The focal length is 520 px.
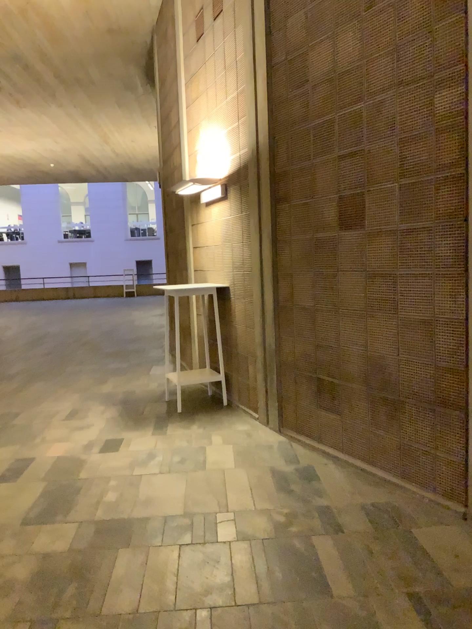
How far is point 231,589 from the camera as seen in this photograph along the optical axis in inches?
89.3

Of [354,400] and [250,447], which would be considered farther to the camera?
[250,447]

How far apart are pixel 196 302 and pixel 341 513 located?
2.51 metres

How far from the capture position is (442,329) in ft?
9.24

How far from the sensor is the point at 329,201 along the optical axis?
3.51 meters

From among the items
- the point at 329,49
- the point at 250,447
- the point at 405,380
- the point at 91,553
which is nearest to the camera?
the point at 91,553

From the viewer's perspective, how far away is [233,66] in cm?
461

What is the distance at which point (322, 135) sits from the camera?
3510 mm

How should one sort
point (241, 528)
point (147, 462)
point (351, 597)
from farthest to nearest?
point (147, 462) > point (241, 528) > point (351, 597)

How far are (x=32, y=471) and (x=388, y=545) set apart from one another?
7.81 ft

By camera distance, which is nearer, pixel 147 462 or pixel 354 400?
pixel 354 400

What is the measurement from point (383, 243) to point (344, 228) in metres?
0.36

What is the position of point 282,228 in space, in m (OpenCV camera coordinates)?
(0.37, -0.61, 4.01)

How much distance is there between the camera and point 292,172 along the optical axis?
383 centimetres

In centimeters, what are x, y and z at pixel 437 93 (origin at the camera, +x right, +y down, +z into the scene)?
(105, -111, 271)

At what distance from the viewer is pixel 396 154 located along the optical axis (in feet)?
9.79

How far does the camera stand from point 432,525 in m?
2.74

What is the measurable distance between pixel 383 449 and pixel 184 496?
1256 mm

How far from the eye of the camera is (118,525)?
282 cm

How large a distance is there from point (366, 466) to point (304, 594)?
51.3 inches

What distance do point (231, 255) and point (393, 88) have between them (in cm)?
221

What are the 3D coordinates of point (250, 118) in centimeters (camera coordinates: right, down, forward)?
(13, -153, 423)

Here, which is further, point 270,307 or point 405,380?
point 270,307
